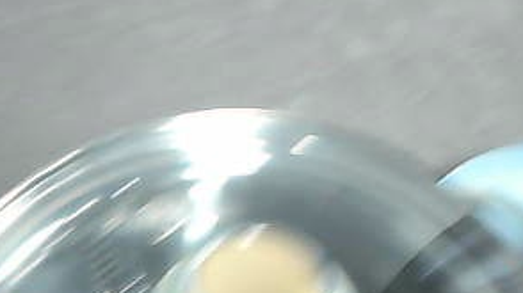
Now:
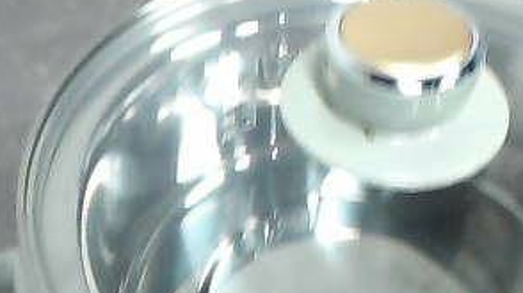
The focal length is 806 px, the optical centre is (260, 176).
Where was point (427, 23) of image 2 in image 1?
[279, 271]
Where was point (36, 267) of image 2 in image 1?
out of view
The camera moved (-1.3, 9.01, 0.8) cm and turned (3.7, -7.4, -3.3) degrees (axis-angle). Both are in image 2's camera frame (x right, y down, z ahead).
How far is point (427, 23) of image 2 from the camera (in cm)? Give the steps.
Match in image 1: (279, 271)
Lens distortion: small
With the camera's turn undone = (279, 271) rotated by (-3.7, 7.4, 3.3) degrees = (378, 330)
Parallax in y = 330 - 23 = 307 px
Pixels from centre = 330 - 176 = 154 px
Depth = (focal length * move down - pixels from centre * move ahead) / parallax = (806 * 9.01 - 154 * 0.8) / 307 = (7262.06 - 123.2) / 307 = 7138.86 / 307 = 23.3 cm
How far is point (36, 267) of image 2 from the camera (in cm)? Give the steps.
Match in image 1: out of view, so can't triangulate
Depth by eye: about 24.6 cm
